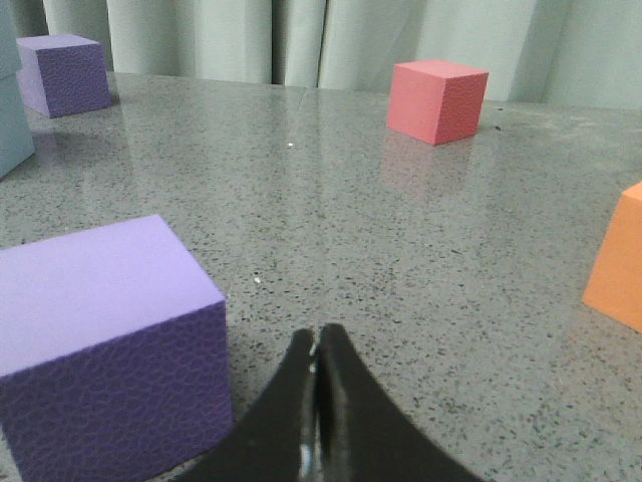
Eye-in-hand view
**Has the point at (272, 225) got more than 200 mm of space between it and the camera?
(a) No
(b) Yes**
b

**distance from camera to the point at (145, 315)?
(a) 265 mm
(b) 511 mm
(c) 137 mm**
c

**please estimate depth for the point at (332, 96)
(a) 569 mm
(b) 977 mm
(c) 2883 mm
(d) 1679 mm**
a

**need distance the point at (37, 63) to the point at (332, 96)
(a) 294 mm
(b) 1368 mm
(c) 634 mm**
a

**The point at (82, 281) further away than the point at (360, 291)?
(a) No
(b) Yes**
a

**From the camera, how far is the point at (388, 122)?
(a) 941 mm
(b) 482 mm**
b

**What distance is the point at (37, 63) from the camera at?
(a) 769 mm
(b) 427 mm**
b

